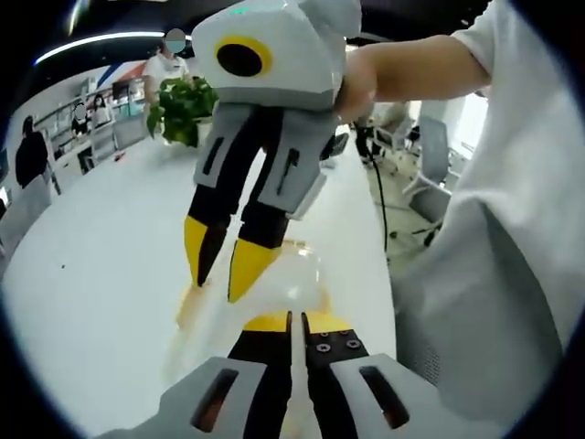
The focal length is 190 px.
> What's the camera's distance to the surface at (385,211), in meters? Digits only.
1.763
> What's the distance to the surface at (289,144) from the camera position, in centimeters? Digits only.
10.5
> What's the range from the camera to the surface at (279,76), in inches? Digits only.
2.9
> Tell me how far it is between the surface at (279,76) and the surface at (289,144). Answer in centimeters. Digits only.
4.0
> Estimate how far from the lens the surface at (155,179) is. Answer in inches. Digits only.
16.9
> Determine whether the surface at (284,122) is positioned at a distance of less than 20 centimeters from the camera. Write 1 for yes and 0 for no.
1
